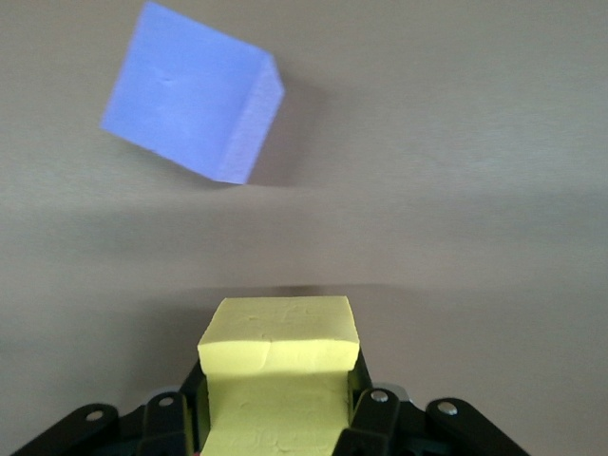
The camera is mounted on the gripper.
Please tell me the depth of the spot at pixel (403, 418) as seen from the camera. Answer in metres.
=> approx. 0.110 m
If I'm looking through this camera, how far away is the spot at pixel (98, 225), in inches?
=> approx. 9.1 in
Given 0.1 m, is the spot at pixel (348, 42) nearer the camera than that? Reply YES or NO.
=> NO
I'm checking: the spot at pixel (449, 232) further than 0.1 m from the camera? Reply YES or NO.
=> YES
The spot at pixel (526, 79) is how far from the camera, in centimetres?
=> approx. 21.1 cm
